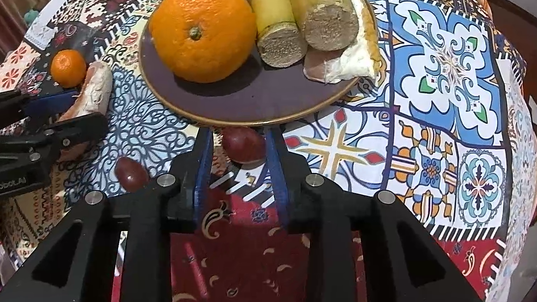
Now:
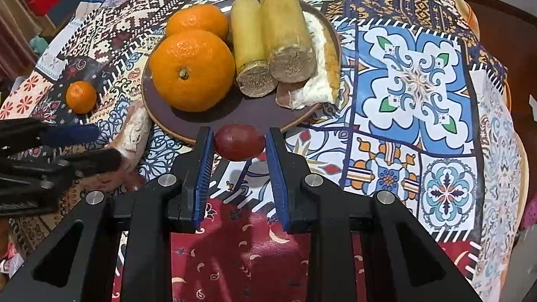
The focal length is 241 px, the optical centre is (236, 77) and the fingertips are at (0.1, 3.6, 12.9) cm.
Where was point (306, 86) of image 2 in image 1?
[344, 55]
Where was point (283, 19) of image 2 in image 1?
out of view
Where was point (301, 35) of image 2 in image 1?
out of view
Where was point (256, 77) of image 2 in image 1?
[282, 43]
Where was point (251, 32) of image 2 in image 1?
out of view
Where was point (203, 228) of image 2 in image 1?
[217, 232]
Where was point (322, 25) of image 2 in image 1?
out of view
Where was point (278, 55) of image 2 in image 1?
[317, 14]
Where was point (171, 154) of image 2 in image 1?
[173, 135]
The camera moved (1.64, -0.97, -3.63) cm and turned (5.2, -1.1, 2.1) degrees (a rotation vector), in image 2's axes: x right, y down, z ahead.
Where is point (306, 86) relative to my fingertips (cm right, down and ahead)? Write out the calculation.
Same point in image 1: (344, 55)
Lens distortion: too large to triangulate
Depth: about 17.2 cm
Right of the camera = (x - centre x) * depth / focal length = (306 - 236) * 17.2 / 241 = 5.0 cm
Down from the camera = (y - centre y) * depth / focal length = (86 - 77) * 17.2 / 241 = 0.6 cm
Offset = (right, down, depth) - fingertips = (5.0, 0.6, 17.2) - (0.1, 3.6, 12.9) = (4.9, -3.0, 4.3) cm
Between the fingers? no
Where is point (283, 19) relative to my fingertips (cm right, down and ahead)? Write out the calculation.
Same point in image 1: out of view, so can't triangulate
Depth: about 17.6 cm
Right of the camera: about 3.5 cm
Down from the camera: about -4.4 cm
Offset = (right, down, depth) - fingertips = (3.5, -4.4, 17.6) - (0.1, 3.6, 12.9) = (3.4, -8.0, 4.7) cm
Between the fingers? no
